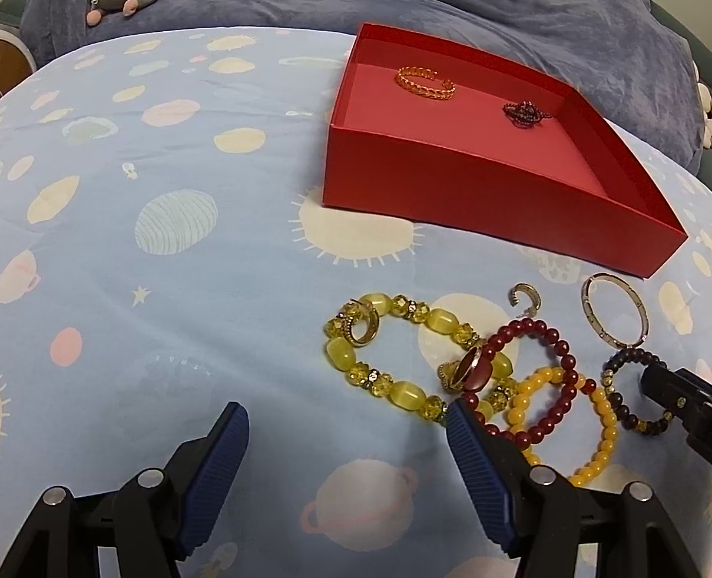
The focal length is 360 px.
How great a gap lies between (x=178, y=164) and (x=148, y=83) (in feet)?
0.546

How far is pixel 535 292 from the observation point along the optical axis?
0.583 ft

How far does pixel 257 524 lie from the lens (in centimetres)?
10.1

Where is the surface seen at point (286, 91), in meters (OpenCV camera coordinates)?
(-0.057, -0.166, 0.268)

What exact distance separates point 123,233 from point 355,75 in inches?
10.03

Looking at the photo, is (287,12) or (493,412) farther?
(287,12)

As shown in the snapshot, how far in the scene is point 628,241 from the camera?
180 millimetres

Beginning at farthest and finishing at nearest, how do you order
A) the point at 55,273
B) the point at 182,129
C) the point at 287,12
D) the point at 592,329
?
the point at 287,12 > the point at 182,129 > the point at 592,329 > the point at 55,273

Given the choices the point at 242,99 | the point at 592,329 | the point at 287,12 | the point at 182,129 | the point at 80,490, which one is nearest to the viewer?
the point at 80,490

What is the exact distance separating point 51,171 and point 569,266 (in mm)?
361

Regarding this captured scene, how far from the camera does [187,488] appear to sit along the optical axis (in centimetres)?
6.7

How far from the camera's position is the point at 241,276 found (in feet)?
0.517

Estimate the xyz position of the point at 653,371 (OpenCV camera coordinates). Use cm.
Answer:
(16.7, 4.2, 14.7)

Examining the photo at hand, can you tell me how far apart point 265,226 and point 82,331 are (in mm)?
104

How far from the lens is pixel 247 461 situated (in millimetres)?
114

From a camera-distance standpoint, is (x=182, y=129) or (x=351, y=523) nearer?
(x=351, y=523)

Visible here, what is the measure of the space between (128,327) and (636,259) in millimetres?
297

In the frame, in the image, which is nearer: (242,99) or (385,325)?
(385,325)

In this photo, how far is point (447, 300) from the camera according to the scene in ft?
0.547

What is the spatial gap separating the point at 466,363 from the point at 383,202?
3.63 inches

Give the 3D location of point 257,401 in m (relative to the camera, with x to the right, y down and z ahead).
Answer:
(-0.037, 0.042, 0.127)

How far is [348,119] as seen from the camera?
248 mm

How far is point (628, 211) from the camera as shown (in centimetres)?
16.1
